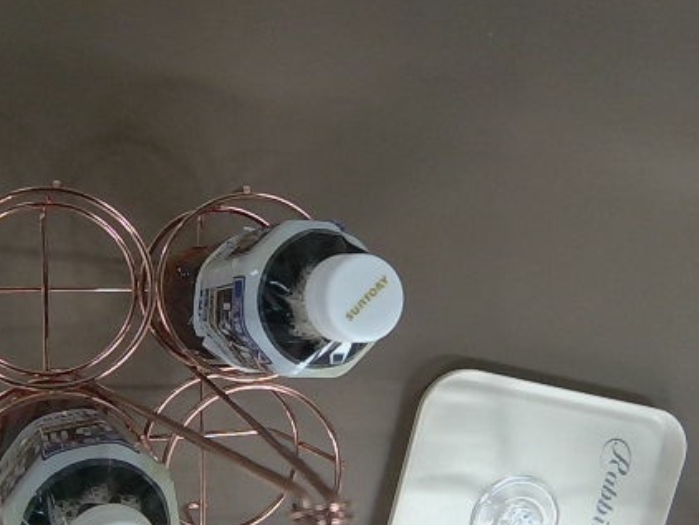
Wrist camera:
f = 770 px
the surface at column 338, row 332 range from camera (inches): 11.0
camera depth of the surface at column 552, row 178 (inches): 21.5
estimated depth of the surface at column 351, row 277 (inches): 11.0
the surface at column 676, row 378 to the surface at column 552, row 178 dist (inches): 7.3
